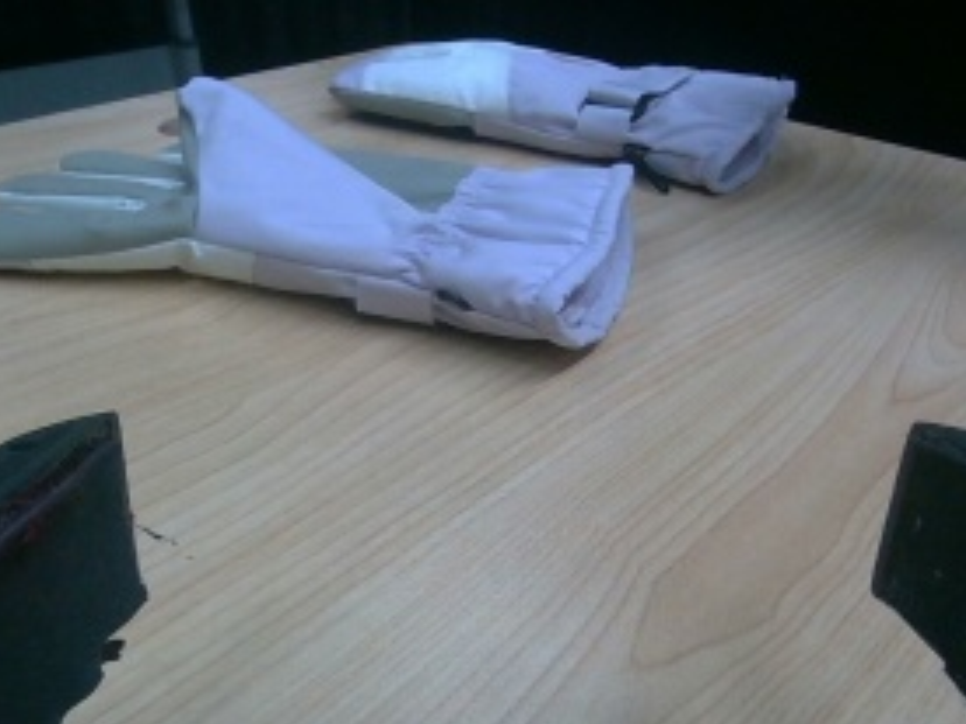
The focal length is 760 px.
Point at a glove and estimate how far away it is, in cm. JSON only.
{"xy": [684, 120], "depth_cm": 34.6}
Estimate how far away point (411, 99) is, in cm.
40.8
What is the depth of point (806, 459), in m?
0.20
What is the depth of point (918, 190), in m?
0.35
